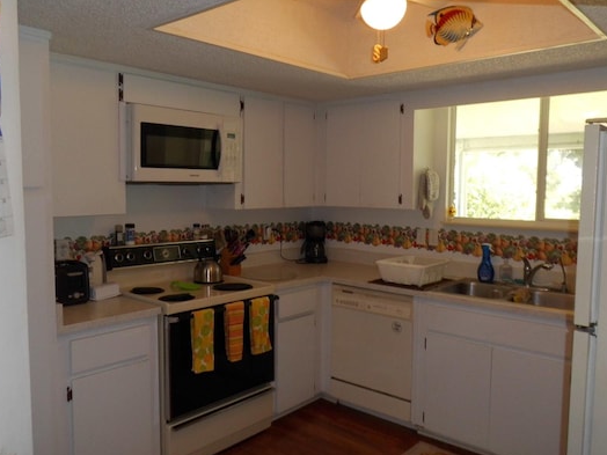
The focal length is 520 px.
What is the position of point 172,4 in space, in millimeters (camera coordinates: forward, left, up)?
(1752, 447, 760)

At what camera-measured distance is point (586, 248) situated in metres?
1.69

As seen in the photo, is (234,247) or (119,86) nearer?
(119,86)

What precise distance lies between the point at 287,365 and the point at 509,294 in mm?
1411

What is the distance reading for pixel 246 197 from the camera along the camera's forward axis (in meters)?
3.38

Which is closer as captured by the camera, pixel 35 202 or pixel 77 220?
pixel 35 202

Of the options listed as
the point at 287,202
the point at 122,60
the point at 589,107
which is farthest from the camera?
the point at 287,202

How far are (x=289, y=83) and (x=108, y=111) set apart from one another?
1063mm

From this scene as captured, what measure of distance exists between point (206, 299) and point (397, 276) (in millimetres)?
1183

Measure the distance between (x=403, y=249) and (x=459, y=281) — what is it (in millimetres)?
600

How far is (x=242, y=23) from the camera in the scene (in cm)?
236

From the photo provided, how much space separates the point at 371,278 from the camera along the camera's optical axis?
341 cm

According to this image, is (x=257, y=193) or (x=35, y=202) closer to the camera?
(x=35, y=202)

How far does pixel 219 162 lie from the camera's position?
123 inches

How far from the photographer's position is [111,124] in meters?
2.64

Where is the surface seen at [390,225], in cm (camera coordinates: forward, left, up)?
(388, -65, 2)

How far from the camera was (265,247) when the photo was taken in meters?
3.93

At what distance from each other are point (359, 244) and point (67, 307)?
2242 millimetres

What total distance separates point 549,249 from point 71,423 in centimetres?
273

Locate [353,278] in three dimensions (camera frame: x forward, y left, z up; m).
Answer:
(3.39, -0.33, -0.33)

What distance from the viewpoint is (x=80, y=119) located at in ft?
8.26

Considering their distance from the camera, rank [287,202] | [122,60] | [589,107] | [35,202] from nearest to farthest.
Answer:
[35,202] → [122,60] → [589,107] → [287,202]

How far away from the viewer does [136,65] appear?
8.71ft
